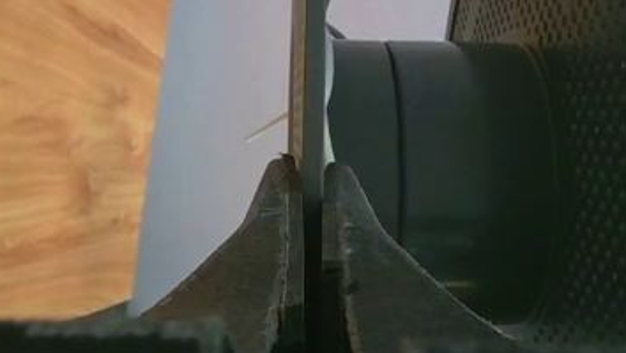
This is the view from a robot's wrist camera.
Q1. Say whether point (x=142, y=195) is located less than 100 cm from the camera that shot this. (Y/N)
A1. Y

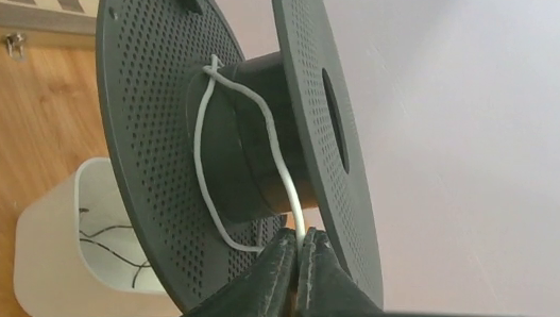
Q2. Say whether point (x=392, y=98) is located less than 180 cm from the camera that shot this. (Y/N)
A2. Y

